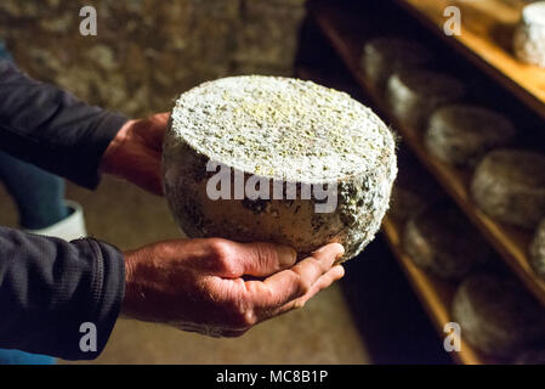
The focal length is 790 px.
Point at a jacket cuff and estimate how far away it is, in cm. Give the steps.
Location: (98, 302)
Endpoints: (85, 359), (112, 246)
Size in the image = sqrt((112 - 85)^2 + (359 - 246)^2) = 116 px
Real size: about 10.5 cm
Depth = focal length * real size / size in the image = 790 * 10.5 / 116 = 71.5 cm
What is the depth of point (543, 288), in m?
0.974
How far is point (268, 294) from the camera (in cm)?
71.8
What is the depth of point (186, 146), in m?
0.712
